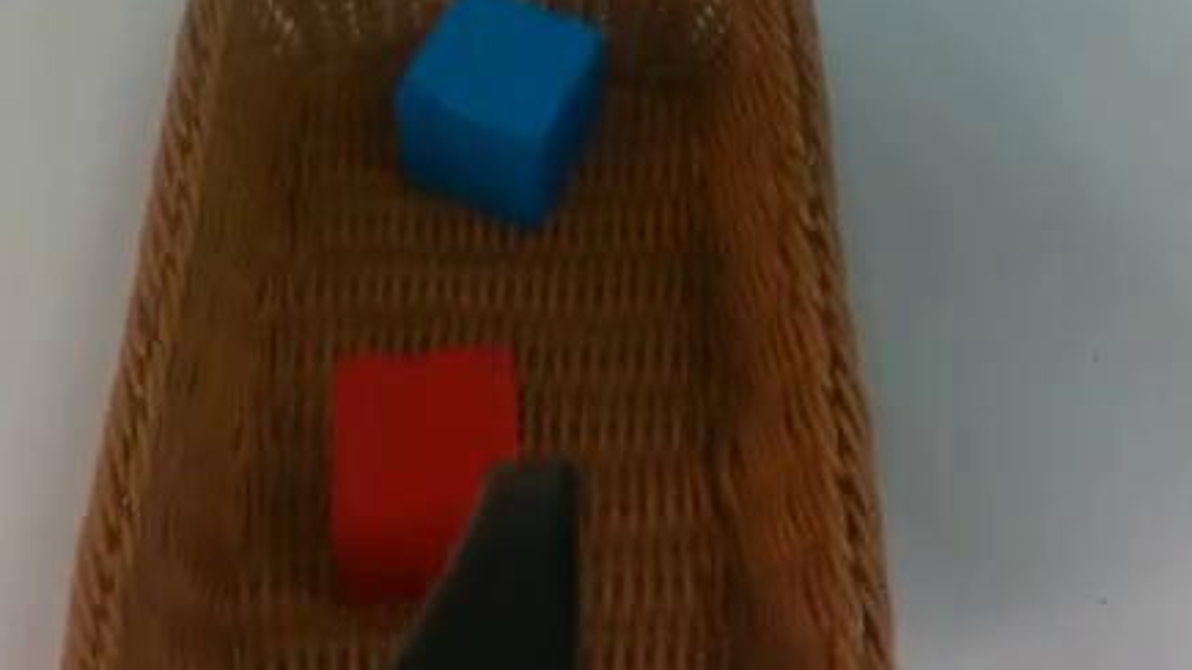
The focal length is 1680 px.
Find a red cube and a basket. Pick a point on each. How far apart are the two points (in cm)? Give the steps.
Red cube: pixel (424, 462), depth ≈ 43.0 cm
Basket: pixel (160, 328), depth ≈ 45.2 cm
Gap across the image ≈ 7.9 cm
Depth gap = 45.2 − 43.0 = 2.2 cm
Total distance = √(gap across the image² + depth gap²) = √(7.9² + 2.2²) = 8.2 cm
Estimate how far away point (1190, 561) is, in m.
0.486
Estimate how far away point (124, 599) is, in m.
0.406
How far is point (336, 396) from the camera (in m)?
0.443
